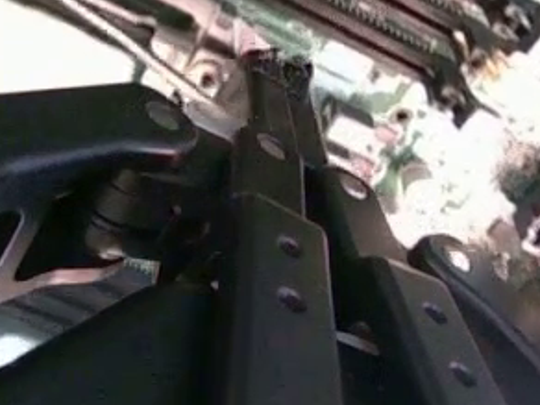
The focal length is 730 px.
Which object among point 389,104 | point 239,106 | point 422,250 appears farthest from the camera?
point 389,104

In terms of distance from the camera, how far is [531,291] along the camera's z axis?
20.0 centimetres

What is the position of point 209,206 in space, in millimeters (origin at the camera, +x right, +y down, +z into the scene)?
(-9, 0, 113)

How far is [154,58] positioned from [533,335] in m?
0.095

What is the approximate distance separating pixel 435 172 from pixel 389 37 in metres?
0.041

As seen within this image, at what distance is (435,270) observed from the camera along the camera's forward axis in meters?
0.117

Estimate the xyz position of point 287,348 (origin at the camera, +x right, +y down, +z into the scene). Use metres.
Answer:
(0.002, 0.015, 0.077)

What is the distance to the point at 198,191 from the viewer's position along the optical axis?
0.369 ft

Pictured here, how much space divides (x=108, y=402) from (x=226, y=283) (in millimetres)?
21

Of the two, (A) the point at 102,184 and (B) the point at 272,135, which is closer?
(A) the point at 102,184

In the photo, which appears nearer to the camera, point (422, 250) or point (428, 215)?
point (422, 250)

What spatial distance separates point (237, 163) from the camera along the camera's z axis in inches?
4.43

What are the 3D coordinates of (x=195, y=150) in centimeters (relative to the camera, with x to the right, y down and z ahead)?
(-1.2, -0.8, 11.7)

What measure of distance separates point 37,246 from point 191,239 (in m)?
0.023

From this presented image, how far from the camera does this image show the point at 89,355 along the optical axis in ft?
0.240

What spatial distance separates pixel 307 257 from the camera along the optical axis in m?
0.094

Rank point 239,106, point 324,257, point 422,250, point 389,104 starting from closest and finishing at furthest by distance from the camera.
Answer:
1. point 324,257
2. point 422,250
3. point 239,106
4. point 389,104

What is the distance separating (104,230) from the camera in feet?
0.354

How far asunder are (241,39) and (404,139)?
46 millimetres

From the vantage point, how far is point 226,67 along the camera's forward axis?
6.26 inches

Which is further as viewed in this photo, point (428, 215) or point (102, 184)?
point (428, 215)

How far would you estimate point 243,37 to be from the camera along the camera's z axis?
0.159 metres
